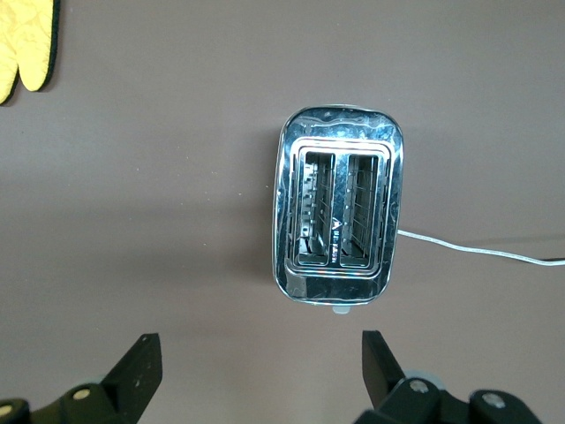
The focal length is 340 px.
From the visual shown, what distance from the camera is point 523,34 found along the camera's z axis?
559mm

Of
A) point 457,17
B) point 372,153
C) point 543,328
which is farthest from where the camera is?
point 543,328

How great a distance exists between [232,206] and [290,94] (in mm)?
213

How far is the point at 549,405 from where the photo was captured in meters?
0.644

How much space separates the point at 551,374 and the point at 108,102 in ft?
3.072

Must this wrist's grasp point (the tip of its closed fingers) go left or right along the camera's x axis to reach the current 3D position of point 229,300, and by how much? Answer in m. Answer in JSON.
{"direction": "left", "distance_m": 0.089}

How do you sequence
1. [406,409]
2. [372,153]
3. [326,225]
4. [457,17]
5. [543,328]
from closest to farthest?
1. [406,409]
2. [372,153]
3. [326,225]
4. [457,17]
5. [543,328]

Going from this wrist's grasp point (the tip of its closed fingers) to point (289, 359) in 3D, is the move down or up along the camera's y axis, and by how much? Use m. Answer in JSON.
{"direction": "down", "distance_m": 0.212}

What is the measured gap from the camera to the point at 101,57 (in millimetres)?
561

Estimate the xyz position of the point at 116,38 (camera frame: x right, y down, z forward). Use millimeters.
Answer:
(-276, -288, 557)

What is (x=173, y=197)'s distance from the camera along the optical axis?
0.592 meters

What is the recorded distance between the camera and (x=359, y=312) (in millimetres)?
620

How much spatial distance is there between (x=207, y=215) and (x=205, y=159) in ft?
0.320

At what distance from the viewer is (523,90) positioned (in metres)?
0.570

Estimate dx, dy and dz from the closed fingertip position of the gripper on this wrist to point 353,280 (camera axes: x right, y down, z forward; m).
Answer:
(0.097, 0.024, 0.262)

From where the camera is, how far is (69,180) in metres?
0.585

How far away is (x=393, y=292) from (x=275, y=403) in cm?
30.4

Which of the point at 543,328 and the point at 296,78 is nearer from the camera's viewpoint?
the point at 296,78

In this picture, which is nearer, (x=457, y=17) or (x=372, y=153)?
(x=372, y=153)

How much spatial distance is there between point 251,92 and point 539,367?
2.387 feet

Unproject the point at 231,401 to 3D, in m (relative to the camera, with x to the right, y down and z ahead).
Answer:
(-0.100, 0.356, 0.642)

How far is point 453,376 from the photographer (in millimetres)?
636

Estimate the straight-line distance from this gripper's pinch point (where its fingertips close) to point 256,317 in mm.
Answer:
477

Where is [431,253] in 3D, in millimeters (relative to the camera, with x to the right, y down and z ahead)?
(261, 72, 606)

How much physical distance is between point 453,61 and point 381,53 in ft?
0.396

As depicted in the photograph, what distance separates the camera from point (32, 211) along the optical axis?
0.591 metres

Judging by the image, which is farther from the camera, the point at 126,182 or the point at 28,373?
the point at 28,373
